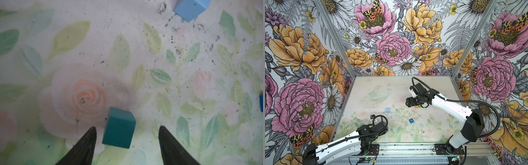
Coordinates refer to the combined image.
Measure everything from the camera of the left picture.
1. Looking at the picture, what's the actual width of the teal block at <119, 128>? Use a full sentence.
The width across the teal block at <119, 128> works out to 3.2 centimeters.
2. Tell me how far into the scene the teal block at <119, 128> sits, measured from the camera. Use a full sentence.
From the lens, the teal block at <119, 128> is about 10.0 centimeters away.
